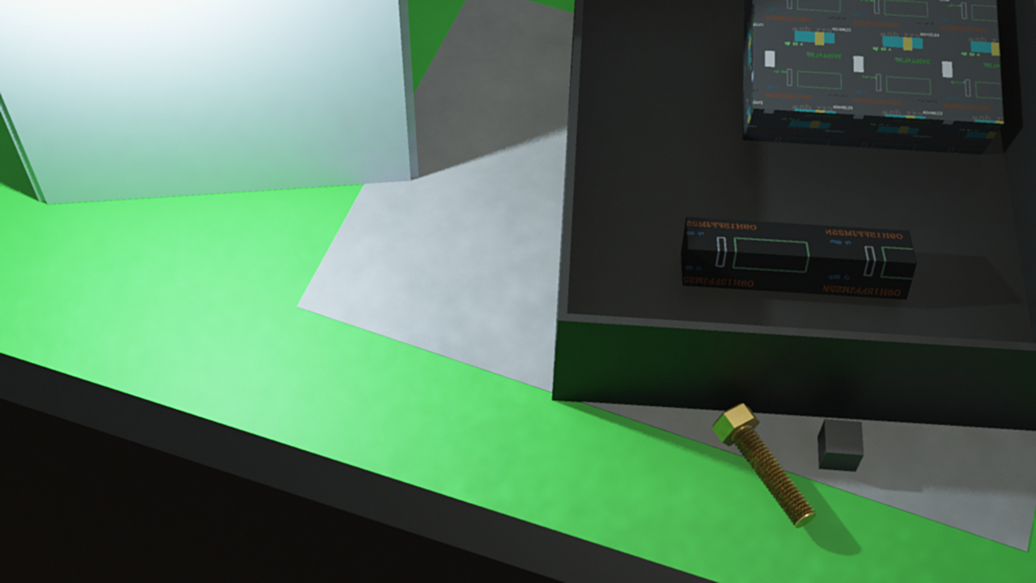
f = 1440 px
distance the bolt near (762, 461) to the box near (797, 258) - 18 cm.
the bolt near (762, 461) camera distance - 110 cm.
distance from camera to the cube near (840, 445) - 110 cm.
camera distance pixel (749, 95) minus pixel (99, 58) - 17 cm.
